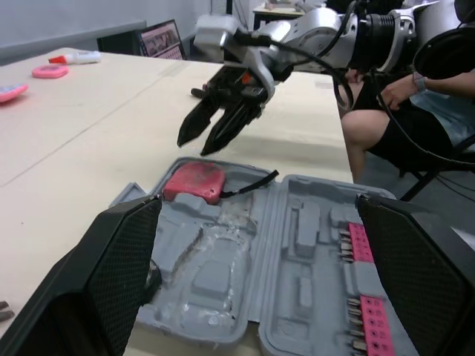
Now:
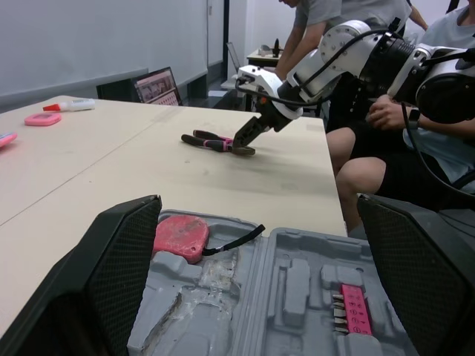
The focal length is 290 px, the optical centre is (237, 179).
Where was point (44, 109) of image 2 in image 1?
[49, 61]
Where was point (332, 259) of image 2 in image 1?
[340, 203]
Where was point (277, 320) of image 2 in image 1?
[290, 252]
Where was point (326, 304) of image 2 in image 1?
[334, 239]
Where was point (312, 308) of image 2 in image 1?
[321, 243]
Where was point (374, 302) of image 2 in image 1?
hidden
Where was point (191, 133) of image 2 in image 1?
[201, 87]
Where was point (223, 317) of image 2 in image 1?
[241, 249]
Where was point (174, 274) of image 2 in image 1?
[194, 212]
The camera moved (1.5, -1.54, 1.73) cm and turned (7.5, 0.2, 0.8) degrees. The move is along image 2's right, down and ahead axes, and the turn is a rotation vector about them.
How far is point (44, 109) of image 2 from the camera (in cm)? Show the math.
In image 1: (49, 61)
Lens distortion: small
Without the rotation = (49, 61) rotated by (-7.5, -0.2, -0.8) degrees = (54, 106)
Disparity in x = 54 - 44 = 10 px
Pixels from centre = 54 - 237 = -183 px
Depth = (focal length * move right - pixels from centre * move ahead) / disparity = (290 * 1.5 - (-183) * 1.73) / 10 = (435 - (-316.59)) / 10 = 751.59 / 10 = 75.2 cm
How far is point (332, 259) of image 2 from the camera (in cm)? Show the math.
In image 1: (340, 203)
Lens distortion: small
Without the rotation = (340, 203) rotated by (-7.5, -0.2, -0.8) degrees = (341, 240)
Disparity in y = 240 - 259 = -19 px
Pixels from centre = 240 - 179 = 61 px
Depth = (focal length * move down - pixels from centre * move ahead) / disparity = (290 * (-1.54) - 61 * 1.73) / (-19) = (-446.6 - 105.53) / (-19) = -552.13 / (-19) = 29.1 cm
